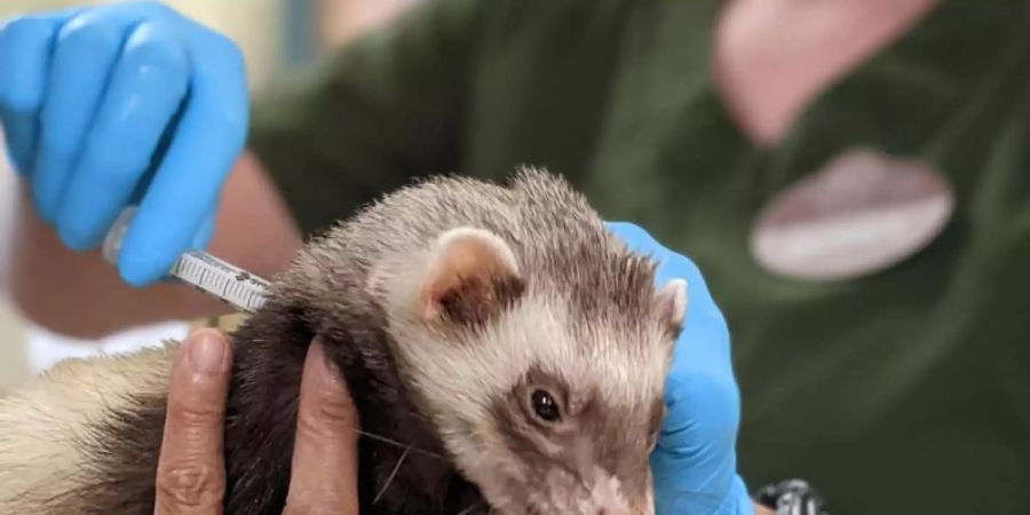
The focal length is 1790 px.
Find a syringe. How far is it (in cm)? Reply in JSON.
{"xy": [199, 270], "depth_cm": 50.1}
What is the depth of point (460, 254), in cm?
42.6
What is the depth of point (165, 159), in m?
0.52
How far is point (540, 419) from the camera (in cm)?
42.3
